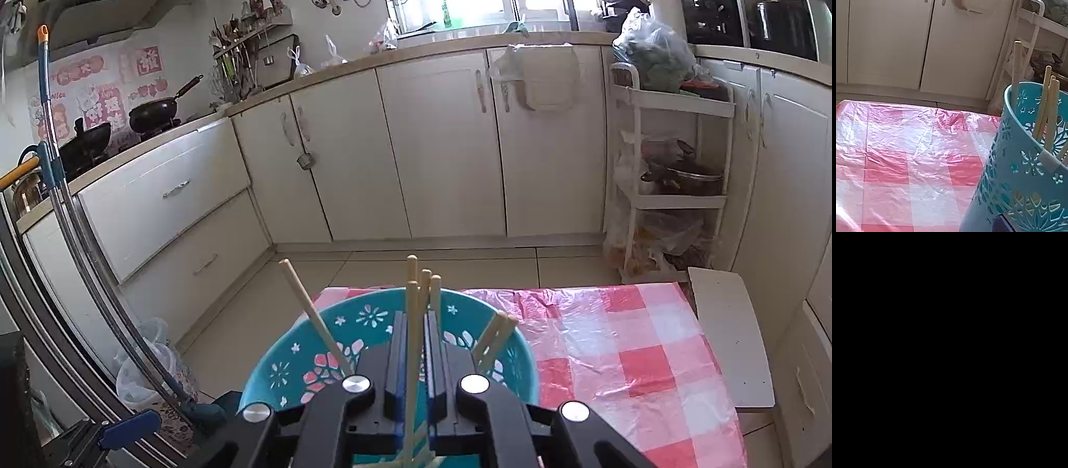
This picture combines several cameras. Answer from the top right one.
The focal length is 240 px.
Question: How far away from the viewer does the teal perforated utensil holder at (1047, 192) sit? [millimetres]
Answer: Somewhere near 125 mm.

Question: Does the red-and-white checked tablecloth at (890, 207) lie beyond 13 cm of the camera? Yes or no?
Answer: yes

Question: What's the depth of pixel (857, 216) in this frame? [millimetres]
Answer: Close to 210 mm.

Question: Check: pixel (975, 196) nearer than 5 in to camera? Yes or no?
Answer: no

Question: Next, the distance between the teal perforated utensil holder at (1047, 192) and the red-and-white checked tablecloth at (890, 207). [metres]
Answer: About 0.173 m.

